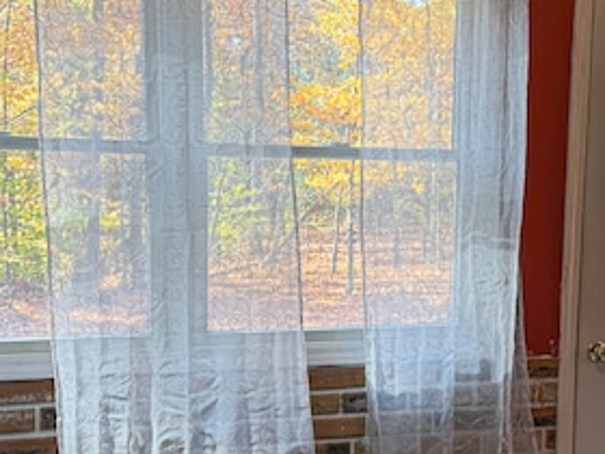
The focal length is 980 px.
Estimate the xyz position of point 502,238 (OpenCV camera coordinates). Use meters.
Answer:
(0.59, 0.04, 2.91)

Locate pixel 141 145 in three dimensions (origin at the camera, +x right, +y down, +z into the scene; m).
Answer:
(-0.42, -0.21, 2.60)

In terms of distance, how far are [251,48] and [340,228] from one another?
0.56 m

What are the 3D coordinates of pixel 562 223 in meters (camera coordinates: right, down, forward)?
(0.83, -0.01, 3.10)

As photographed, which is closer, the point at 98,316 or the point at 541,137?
the point at 98,316

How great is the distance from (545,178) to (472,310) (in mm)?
512

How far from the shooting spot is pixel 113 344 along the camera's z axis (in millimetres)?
2589

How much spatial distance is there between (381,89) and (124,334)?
979 millimetres

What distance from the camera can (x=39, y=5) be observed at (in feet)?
8.27

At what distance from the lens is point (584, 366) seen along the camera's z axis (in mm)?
3140

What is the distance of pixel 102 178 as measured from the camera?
2.56 meters

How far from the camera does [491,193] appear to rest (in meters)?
2.90

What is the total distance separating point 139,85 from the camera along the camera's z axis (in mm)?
2593

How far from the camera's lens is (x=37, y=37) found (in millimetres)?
2525

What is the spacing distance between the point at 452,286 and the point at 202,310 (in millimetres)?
752

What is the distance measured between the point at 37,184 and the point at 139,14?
0.52 m

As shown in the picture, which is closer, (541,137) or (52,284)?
(52,284)

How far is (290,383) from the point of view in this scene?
2711 mm

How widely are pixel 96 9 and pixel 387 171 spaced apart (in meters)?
0.89

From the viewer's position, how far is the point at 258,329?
2.68 metres
